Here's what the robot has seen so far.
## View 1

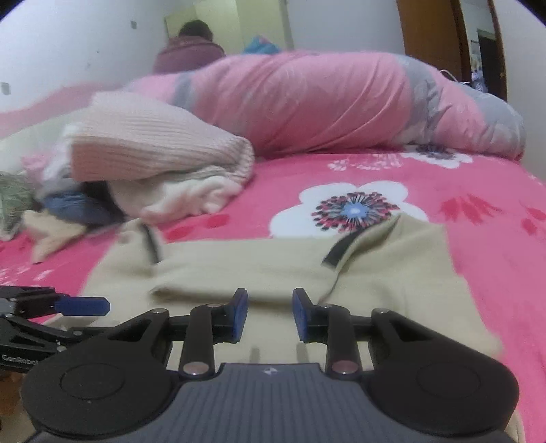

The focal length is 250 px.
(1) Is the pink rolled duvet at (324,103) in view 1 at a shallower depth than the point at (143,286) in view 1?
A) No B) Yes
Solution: A
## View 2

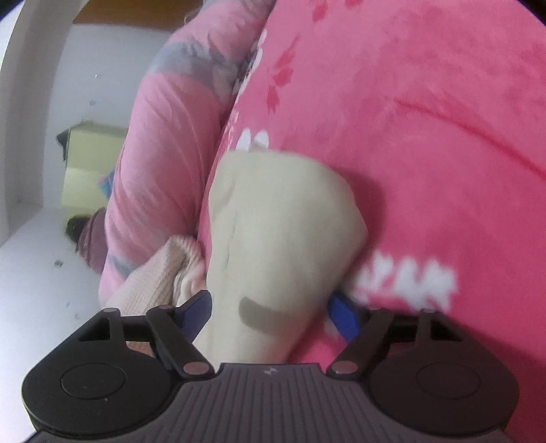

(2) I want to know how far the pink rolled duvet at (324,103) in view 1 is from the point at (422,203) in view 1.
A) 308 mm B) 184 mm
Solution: A
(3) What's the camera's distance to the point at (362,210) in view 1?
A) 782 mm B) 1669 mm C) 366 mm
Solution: C
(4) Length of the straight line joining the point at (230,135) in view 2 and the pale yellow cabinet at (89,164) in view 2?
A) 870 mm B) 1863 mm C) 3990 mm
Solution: B
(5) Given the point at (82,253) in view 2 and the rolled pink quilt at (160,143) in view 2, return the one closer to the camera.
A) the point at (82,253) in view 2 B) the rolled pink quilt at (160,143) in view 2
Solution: B
